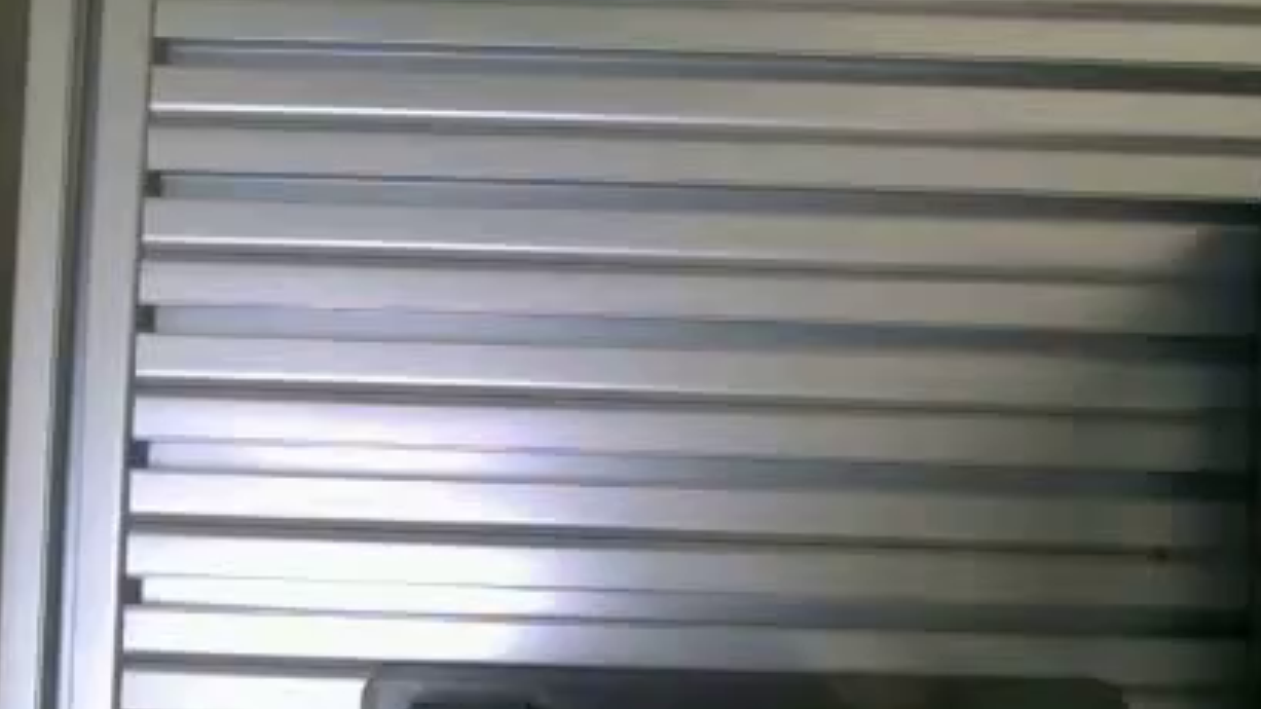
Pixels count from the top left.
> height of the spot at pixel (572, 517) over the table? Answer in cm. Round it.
roughly 0 cm
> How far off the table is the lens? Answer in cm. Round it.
roughly 35 cm
